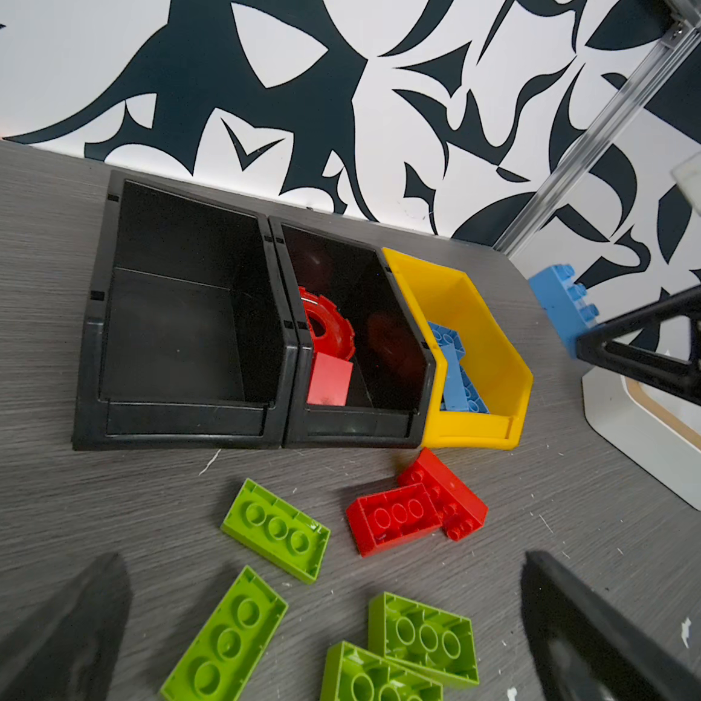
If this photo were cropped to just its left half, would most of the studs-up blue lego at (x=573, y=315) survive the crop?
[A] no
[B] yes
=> A
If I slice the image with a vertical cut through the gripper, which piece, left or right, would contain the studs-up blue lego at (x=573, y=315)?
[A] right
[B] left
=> A
